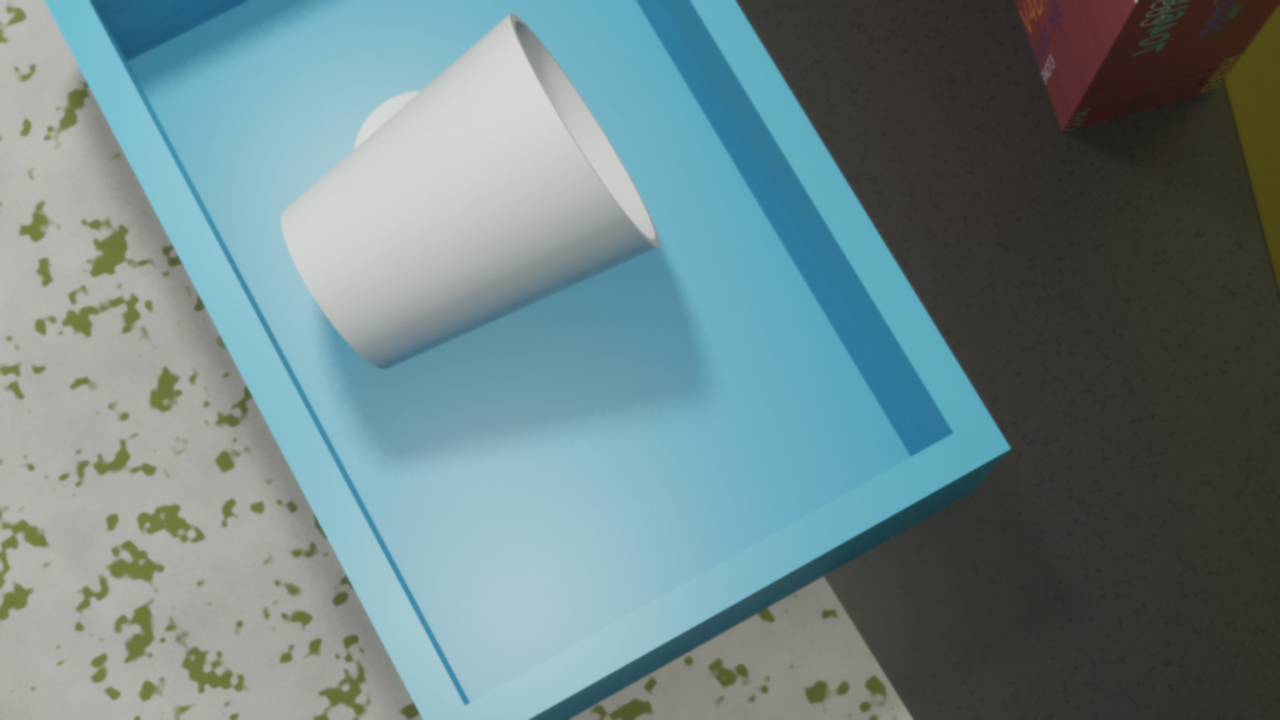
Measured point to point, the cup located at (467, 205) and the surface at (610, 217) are 0.045m apart.
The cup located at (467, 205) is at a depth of 0.647m.
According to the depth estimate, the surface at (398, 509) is 0.719m from the camera.
